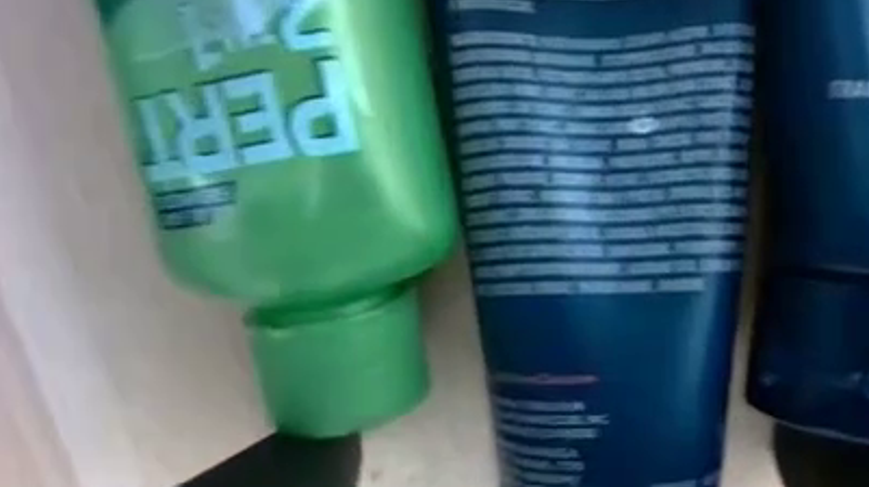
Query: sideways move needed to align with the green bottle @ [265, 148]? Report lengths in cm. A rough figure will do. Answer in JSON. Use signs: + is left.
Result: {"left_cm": 4}
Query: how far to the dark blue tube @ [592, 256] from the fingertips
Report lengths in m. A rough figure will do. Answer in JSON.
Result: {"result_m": 0.04}
